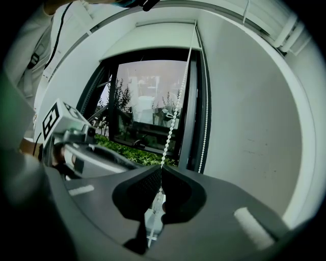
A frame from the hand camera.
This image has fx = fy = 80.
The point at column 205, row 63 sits 27.4 cm from the camera.
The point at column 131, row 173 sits 6.9 cm from the camera.
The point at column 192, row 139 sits 27.2 cm from the camera.
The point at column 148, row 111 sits 64.3 cm from the camera.
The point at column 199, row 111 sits 27.0 cm from the camera.
